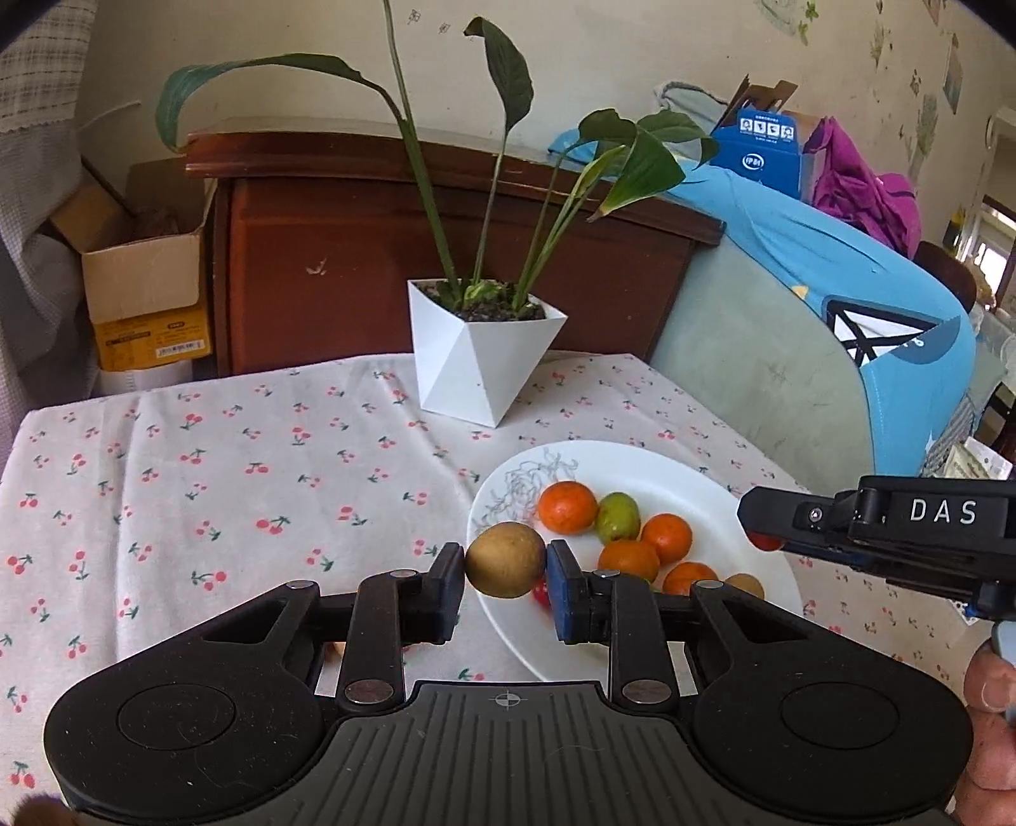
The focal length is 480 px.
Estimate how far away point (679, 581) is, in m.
0.218
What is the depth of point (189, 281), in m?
0.343
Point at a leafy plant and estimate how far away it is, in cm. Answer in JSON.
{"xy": [506, 79], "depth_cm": 26.3}
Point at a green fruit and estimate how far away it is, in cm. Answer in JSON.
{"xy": [618, 516], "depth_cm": 24.6}
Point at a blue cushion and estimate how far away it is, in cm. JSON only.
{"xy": [856, 305], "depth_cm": 32.9}
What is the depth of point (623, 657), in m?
0.070
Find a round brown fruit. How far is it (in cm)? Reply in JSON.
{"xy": [506, 560], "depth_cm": 13.4}
